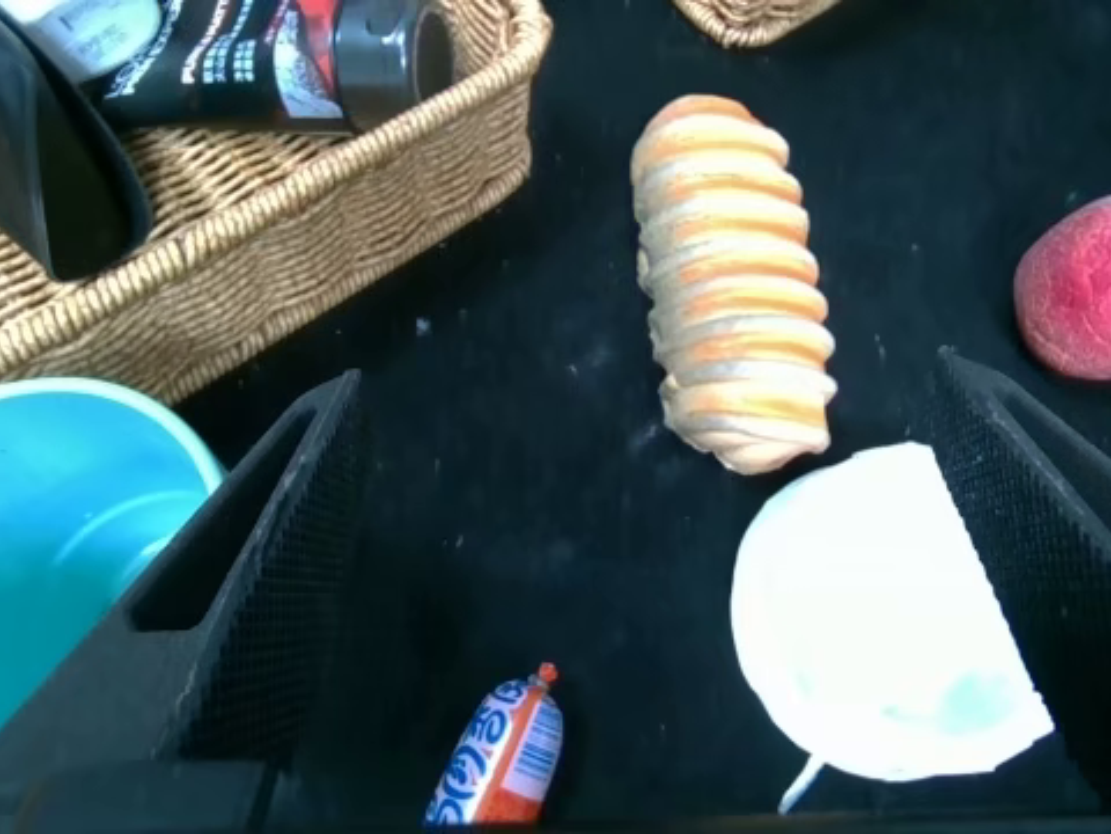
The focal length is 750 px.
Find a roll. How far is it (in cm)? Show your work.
Pixel: (734, 276)
Edge pixels: (649, 298), (817, 268)
Size in the image = √((817 − 649)² + (298 − 268)²) = 171 px
Actual size ≈ 5.9 cm
Depth = focal length × actual size ÷ size in the image = 750 × 5.9 ÷ 171 = 25.9 cm
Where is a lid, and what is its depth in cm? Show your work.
Pixel: (878, 615)
Edge pixels: (833, 466), (919, 778)
Size in the image = √((919 − 833)² + (778 − 466)²) = 324 px
Actual size ≈ 10.2 cm
Depth = focal length × actual size ÷ size in the image = 750 × 10.2 ÷ 324 = 23.6 cm
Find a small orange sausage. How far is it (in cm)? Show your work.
Pixel: (503, 754)
Edge pixels: (464, 735), (556, 767)
Size in the image = √((556 − 464)² + (767 − 735)²) = 97 px
Actual size ≈ 2.7 cm
Depth = focal length × actual size ÷ size in the image = 750 × 2.7 ÷ 97 = 20.9 cm
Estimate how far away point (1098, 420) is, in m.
0.291
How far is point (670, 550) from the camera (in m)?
0.254
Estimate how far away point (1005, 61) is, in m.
0.354
